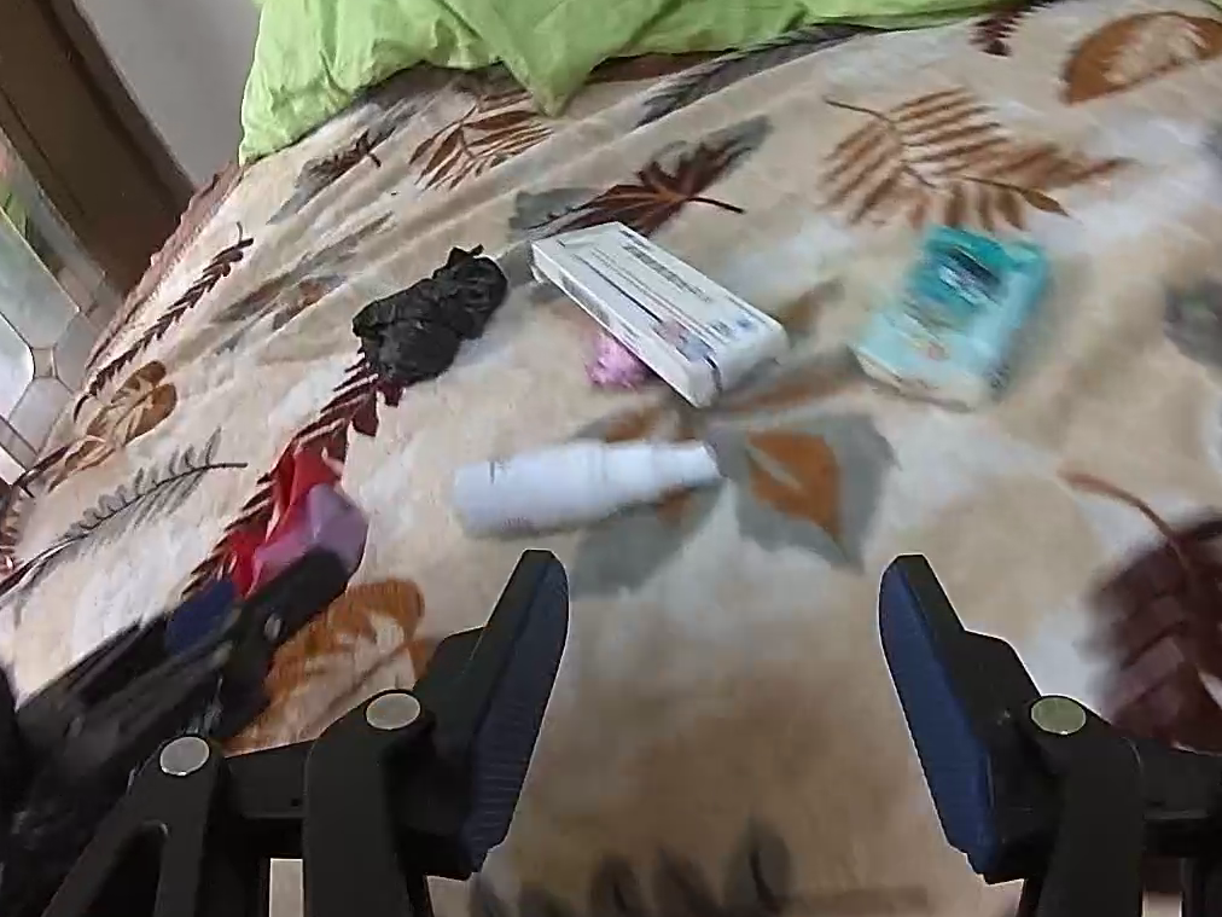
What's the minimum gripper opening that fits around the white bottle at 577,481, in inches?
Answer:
1.3 in
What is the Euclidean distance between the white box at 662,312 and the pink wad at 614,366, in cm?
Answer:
3.2 cm
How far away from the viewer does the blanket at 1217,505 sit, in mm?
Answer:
195 mm
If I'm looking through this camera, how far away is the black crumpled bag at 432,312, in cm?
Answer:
34.0 cm
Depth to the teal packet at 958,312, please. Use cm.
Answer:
26.1 cm
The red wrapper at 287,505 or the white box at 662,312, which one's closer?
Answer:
the red wrapper
